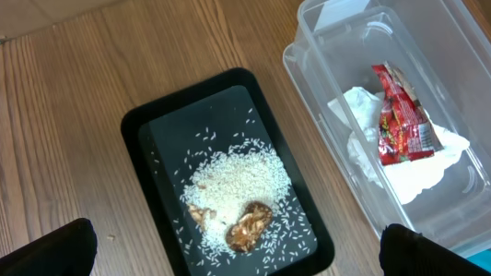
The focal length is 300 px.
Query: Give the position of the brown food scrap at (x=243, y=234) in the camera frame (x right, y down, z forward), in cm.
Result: (0.5, 13.2, 38.0)
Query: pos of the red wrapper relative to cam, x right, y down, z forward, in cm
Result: (20.2, 1.1, 35.9)
